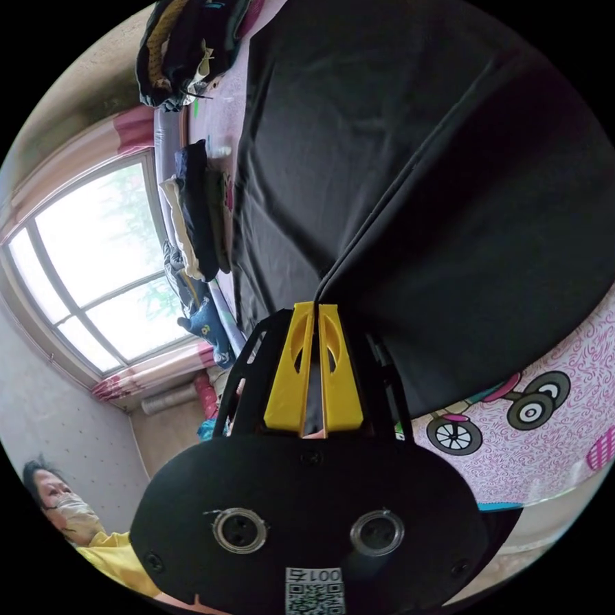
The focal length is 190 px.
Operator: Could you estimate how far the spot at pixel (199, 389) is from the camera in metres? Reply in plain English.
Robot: About 2.59 m from the camera.
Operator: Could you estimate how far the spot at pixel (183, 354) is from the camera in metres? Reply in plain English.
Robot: About 2.28 m from the camera.
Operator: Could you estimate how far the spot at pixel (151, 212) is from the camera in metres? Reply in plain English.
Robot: About 1.26 m from the camera.
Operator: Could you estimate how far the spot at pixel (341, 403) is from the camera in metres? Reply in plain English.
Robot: About 0.07 m from the camera.
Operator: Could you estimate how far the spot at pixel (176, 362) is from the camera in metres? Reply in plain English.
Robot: About 2.18 m from the camera.
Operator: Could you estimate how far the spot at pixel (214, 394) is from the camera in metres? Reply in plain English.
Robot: About 2.50 m from the camera.
